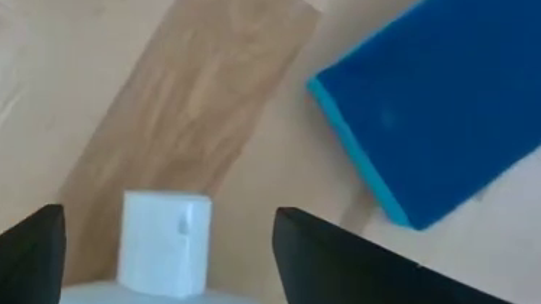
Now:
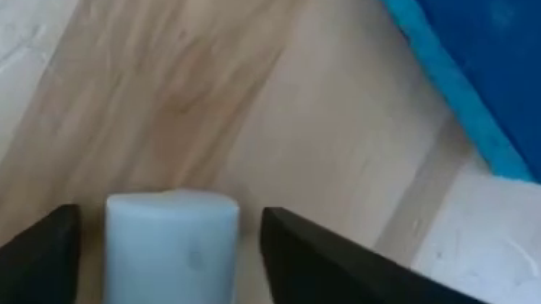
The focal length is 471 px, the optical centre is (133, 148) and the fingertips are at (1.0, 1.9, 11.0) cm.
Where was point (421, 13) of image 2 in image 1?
[340, 115]
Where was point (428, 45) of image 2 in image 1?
[347, 135]
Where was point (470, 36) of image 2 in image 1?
[371, 133]
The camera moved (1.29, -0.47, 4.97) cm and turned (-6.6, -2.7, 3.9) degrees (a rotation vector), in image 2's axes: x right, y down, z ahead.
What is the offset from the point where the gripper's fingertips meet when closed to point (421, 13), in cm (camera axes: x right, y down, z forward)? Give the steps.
Match in image 1: (340, 115)
Lens distortion: small
Corrected for the turn = (340, 115) rotated by (6.6, 2.7, -3.9) degrees = (366, 43)
Shift in x = 366 − 421 = -55 px
Pixels from centre = 366 − 133 = 233 px
Depth = (focal length × move right − pixels from centre × move ahead) / shift = (471 × 1.29 − 233 × 4.97) / (-55) = (607.59 − 1158.01) / (-55) = -550.42 / (-55) = 10.0 cm
Right of the camera = (x − centre x) × depth / focal length = (421 − 133) × 10.0 / 471 = 6.1 cm
Down from the camera = (y − centre y) × depth / focal length = (13 − 148) × 10.0 / 471 = -2.9 cm
Offset = (right, down, depth) − fingertips = (6.1, -2.9, 10.0) − (1.0, 1.9, 11.0) = (5.1, -4.8, -1.0) cm
Would the fingertips close on that exact spot? no
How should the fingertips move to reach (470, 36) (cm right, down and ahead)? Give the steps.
Match in image 1: (371, 133)
Lens distortion: small
Corrected for the turn = (371, 133) rotated by (6.6, 2.7, -3.9) degrees = (399, 60)
Shift in x = 399 − 470 = -71 px
Pixels from centre = 399 − 133 = 266 px
Depth = (focal length × move right − pixels from centre × move ahead) / shift = (471 × 1.29 − 266 × 4.97) / (-71) = (607.59 − 1322.02) / (-71) = -714.43 / (-71) = 10.1 cm
Right of the camera = (x − centre x) × depth / focal length = (470 − 133) × 10.1 / 471 = 7.2 cm
Down from the camera = (y − centre y) × depth / focal length = (36 − 148) × 10.1 / 471 = -2.4 cm
Offset = (right, down, depth) − fingertips = (7.2, -2.4, 10.1) − (1.0, 1.9, 11.0) = (6.2, -4.3, -0.9) cm
Would the fingertips close on that exact spot? no
